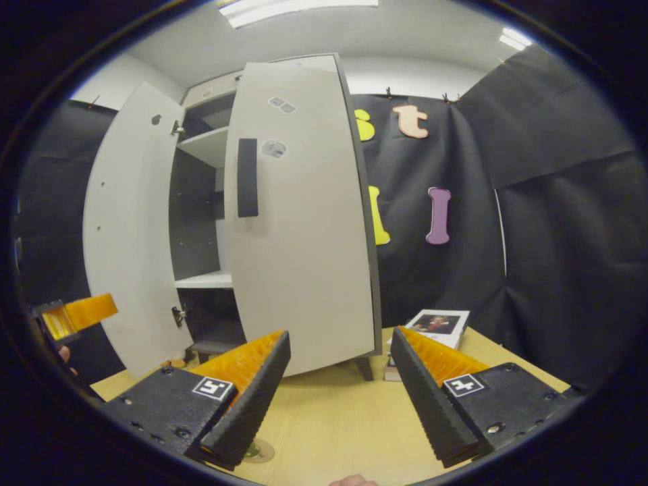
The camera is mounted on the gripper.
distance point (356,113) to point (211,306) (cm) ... 115.0
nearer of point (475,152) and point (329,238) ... point (329,238)
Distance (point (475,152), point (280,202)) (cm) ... 105.9
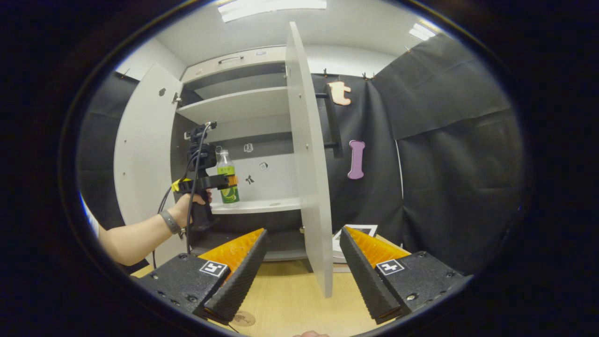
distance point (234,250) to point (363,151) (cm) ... 100.5
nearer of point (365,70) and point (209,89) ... point (209,89)
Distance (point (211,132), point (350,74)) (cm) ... 128.4
